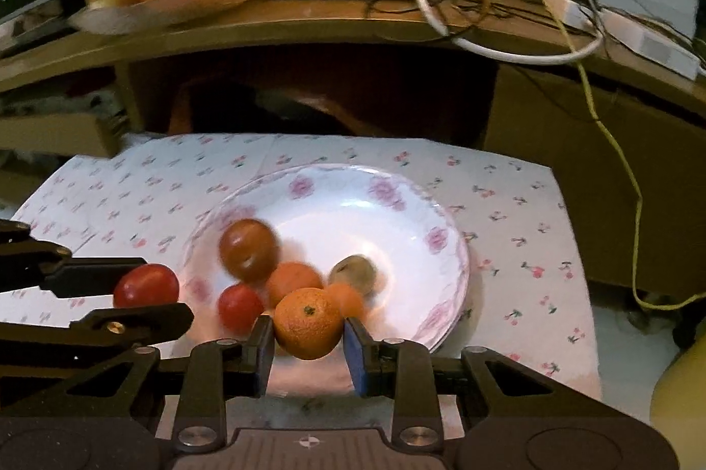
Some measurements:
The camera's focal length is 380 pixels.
If the camera panned right, would the cardboard box @ [542, 122]'s distance from the centre of the view grow?
(A) yes
(B) no
(B) no
Turn the picture a quarter turn counterclockwise: would the tomato @ [151, 283] be above or below the small orange @ [307, 317]?
(A) below
(B) above
(A) below
Seen from the camera, in which direction would pushing the tomato @ [151, 283] sideways never bring it nearer to the small orange @ [307, 317]: left or right?
(A) left
(B) right
(A) left
